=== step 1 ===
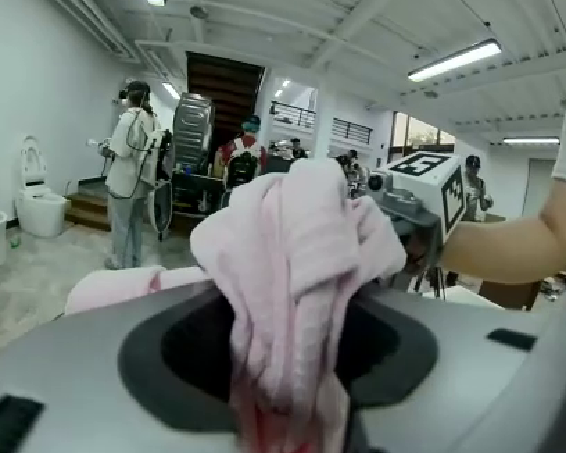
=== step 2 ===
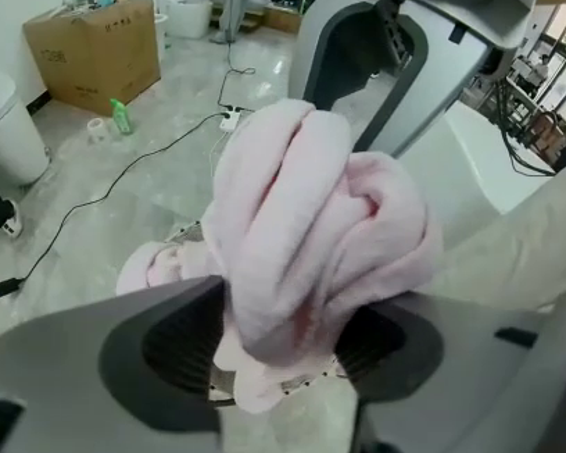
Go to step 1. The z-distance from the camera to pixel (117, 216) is 4.5 ft.
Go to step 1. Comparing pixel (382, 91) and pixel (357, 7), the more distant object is pixel (382, 91).
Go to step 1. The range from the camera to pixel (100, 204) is 7.4 ft.
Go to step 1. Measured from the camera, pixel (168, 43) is 6.2 ft away.
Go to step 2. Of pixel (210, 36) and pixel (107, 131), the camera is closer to pixel (107, 131).
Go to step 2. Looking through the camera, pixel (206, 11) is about 4.7 ft away.
